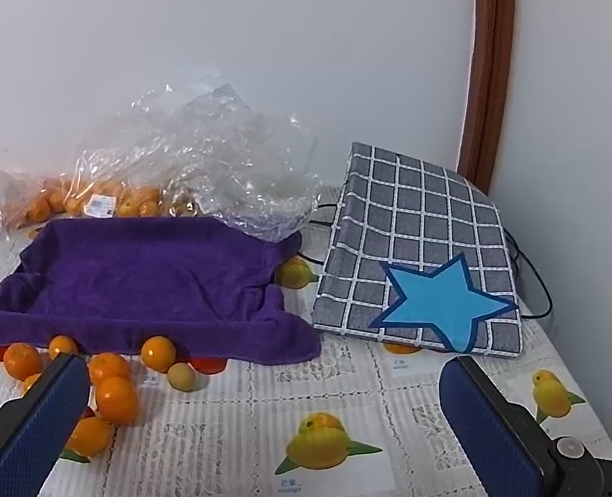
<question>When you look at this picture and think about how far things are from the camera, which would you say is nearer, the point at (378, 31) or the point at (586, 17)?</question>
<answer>the point at (586, 17)</answer>
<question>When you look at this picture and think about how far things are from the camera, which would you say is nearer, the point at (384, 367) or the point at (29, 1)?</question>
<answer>the point at (384, 367)</answer>
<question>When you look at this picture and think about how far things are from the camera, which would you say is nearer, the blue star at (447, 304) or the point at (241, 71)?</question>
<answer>the blue star at (447, 304)</answer>
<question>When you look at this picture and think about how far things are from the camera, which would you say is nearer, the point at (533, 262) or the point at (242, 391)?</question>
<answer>the point at (242, 391)</answer>
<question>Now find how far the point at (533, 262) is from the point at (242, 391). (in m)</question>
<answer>approx. 0.500 meters</answer>
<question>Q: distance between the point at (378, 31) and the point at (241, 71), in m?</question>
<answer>approx. 0.240 meters</answer>
